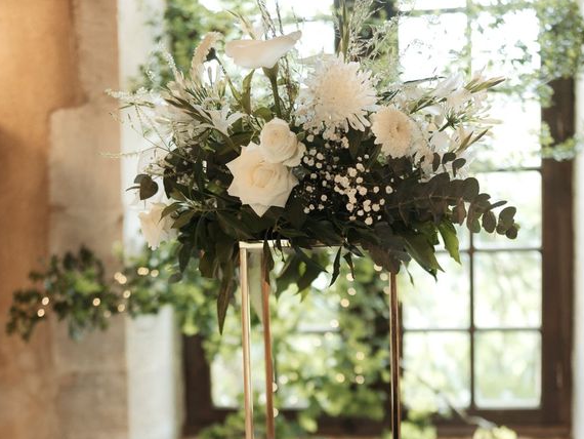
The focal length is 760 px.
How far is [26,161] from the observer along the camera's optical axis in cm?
235

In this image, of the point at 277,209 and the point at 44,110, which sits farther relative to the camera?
the point at 44,110

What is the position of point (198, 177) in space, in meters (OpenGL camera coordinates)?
(-0.18, 0.08, -1.47)

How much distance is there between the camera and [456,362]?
266 centimetres

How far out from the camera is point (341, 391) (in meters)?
2.53

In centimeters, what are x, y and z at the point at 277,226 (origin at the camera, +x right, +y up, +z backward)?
(-3, -1, -148)

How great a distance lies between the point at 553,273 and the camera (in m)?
2.61

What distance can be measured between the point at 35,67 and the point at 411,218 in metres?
1.40

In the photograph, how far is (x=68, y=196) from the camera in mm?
2389

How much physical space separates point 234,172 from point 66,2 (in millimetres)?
1253

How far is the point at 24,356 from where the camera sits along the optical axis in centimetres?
239

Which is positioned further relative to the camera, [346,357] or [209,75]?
[346,357]

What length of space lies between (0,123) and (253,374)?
3.87ft

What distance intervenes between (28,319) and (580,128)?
1.85 meters

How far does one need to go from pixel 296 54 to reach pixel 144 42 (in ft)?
3.62

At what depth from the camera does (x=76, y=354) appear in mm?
2425

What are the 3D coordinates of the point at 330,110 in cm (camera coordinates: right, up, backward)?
(7, 20, -139)

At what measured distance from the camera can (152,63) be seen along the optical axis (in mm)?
2425

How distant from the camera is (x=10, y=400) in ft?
7.83

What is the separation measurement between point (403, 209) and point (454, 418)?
57.0 inches

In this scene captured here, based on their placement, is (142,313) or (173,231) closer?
(173,231)
